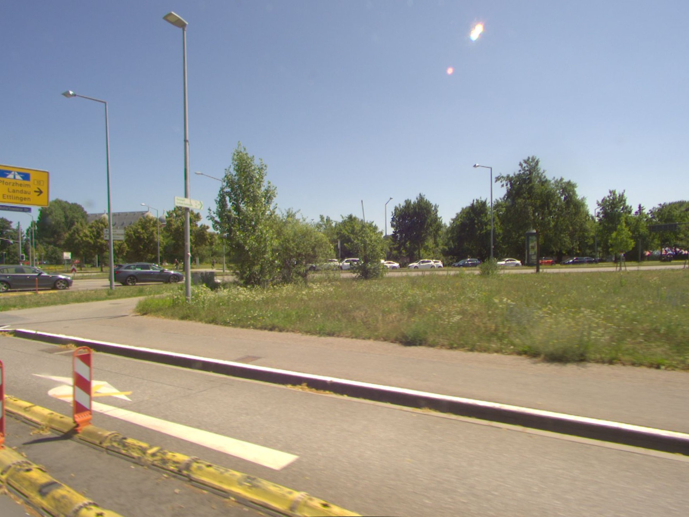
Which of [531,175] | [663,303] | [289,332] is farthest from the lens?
[531,175]

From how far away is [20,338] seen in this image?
926cm

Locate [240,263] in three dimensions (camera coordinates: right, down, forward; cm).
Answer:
(-440, 20, 1807)

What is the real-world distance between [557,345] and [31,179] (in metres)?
15.2

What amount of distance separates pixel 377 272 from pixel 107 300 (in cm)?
1513

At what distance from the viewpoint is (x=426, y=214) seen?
205 ft

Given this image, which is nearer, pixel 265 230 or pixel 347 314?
pixel 347 314

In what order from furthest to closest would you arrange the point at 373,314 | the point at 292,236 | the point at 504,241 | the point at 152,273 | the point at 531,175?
1. the point at 504,241
2. the point at 531,175
3. the point at 152,273
4. the point at 292,236
5. the point at 373,314

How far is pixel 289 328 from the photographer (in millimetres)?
8492

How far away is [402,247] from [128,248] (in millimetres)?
51957

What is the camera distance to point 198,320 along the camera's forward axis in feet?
33.5

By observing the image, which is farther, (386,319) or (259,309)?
(259,309)

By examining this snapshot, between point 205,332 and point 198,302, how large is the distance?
2876 mm

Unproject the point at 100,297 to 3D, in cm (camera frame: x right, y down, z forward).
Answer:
(-1057, 161, 1849)

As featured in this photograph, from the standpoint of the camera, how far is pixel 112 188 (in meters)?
22.5

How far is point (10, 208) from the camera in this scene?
13.0 metres

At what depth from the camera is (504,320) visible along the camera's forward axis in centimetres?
774

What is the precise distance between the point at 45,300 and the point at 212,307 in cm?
1131

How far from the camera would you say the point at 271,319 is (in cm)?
903

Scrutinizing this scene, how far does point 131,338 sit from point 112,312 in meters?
5.21

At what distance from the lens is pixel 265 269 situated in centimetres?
1821

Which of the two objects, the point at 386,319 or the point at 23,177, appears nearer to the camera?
the point at 386,319

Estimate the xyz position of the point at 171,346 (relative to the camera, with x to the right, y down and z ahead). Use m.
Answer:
(-3.02, 1.48, 7.39)
